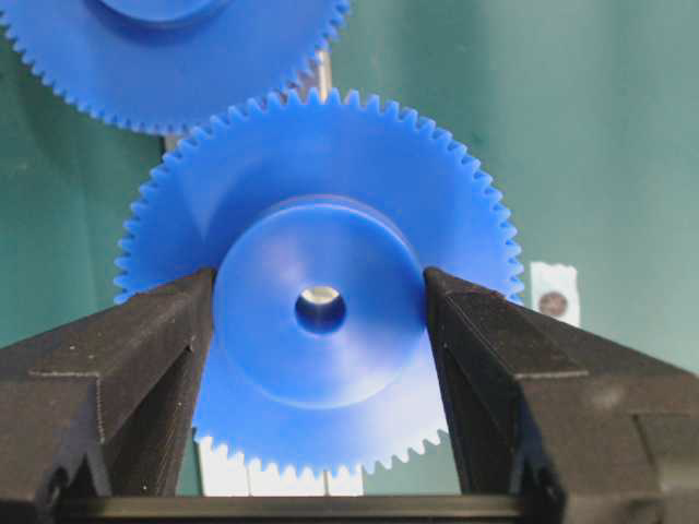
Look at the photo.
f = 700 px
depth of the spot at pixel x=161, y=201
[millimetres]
171 mm
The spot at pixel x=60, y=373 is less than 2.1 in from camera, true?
No
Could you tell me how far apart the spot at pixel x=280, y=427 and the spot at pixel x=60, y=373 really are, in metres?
0.089 m
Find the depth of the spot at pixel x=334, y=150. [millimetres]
167 mm
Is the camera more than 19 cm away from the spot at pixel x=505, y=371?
No
